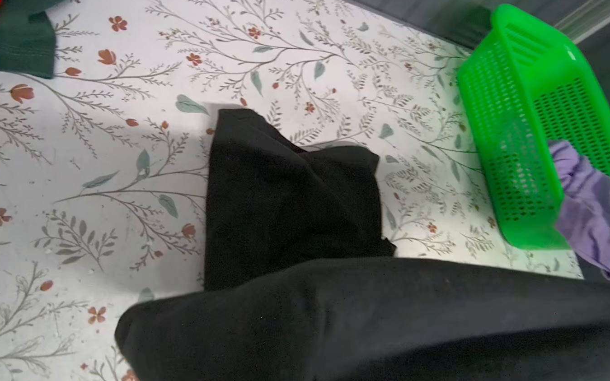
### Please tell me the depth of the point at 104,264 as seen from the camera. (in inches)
8.6 inches.

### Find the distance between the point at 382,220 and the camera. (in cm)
37.0 centimetres.

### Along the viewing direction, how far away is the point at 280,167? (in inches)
11.9 inches.

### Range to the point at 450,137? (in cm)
49.5 centimetres.

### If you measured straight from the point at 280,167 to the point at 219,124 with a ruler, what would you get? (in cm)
7.3 centimetres.

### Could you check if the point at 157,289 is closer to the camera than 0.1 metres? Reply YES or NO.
NO.

